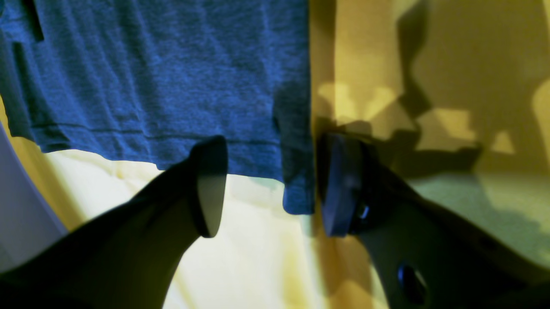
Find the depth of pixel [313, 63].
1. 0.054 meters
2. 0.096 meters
2

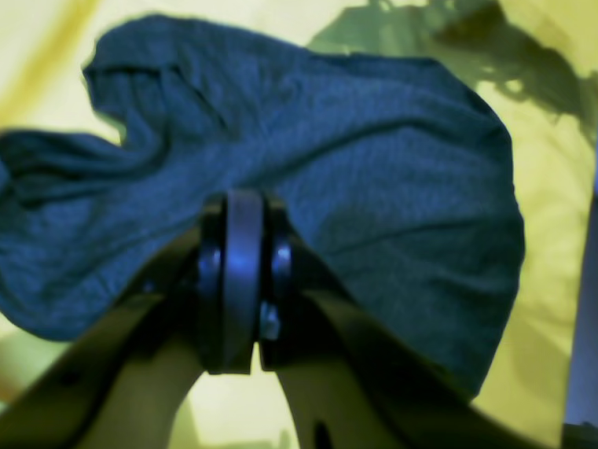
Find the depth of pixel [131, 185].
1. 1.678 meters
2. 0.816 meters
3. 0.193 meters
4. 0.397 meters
3

